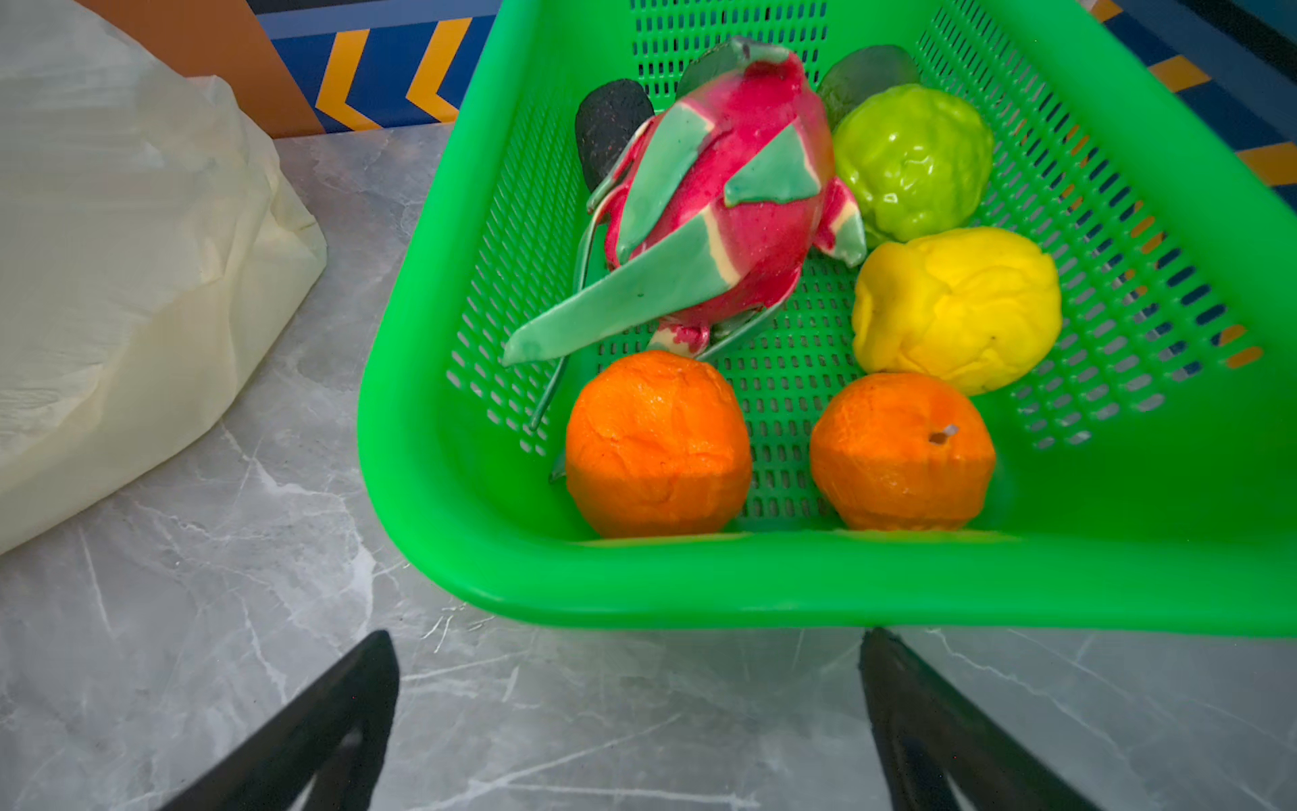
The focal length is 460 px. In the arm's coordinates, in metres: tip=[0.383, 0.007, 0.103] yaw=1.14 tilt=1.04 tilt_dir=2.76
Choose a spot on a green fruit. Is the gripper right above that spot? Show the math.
Green fruit: pixel (912, 142)
Where the gripper would land: (651, 675)
Gap right in the image ~ 0.115 m
Gap up in the image ~ 0.169 m
Image right, in the arm's axes = (cos(yaw), sin(yaw)) = (cos(1.14), sin(1.14)) = (0.418, 0.909)
Image up, in the arm's axes = (-sin(yaw), cos(yaw)) = (-0.909, 0.418)
Move = gap right * image right + gap up * image up = 0.115 * (0.418, 0.909) + 0.169 * (-0.909, 0.418) = (-0.106, 0.175) m
Target = tip + move = (0.383, 0.007) + (-0.106, 0.175) = (0.277, 0.182) m
Distance to move = sqrt((-0.106)**2 + 0.175**2) = 0.205 m
Lined up (within 0.02 m)? 0.205 >= 0.02, so no
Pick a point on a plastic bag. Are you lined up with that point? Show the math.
Plastic bag: pixel (164, 240)
Where the gripper would land: (651, 675)
Gap right in the image ~ -0.221 m
Gap up in the image ~ 0.166 m
Image right, in the arm's axes = (cos(yaw), sin(yaw)) = (cos(1.14), sin(1.14)) = (0.418, 0.909)
Image up, in the arm's axes = (-sin(yaw), cos(yaw)) = (-0.909, 0.418)
Move = gap right * image right + gap up * image up = -0.221 * (0.418, 0.909) + 0.166 * (-0.909, 0.418) = (-0.243, -0.132) m
Target = tip + move = (0.383, 0.007) + (-0.243, -0.132) = (0.140, -0.125) m
Distance to move = sqrt((-0.243)**2 + (-0.132)**2) = 0.277 m
Lined up (within 0.02 m)? 0.277 >= 0.02, so no
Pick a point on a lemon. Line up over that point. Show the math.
Lemon: pixel (956, 313)
Where the gripper would land: (651, 675)
Gap right in the image ~ 0.112 m
Gap up in the image ~ 0.097 m
Image right, in the arm's axes = (cos(yaw), sin(yaw)) = (cos(1.14), sin(1.14)) = (0.418, 0.909)
Image up, in the arm's axes = (-sin(yaw), cos(yaw)) = (-0.909, 0.418)
Move = gap right * image right + gap up * image up = 0.112 * (0.418, 0.909) + 0.097 * (-0.909, 0.418) = (-0.041, 0.142) m
Target = tip + move = (0.383, 0.007) + (-0.041, 0.142) = (0.342, 0.149) m
Distance to move = sqrt((-0.041)**2 + 0.142**2) = 0.148 m
Lined up already (within 0.02 m)? 0.148 >= 0.02, so no
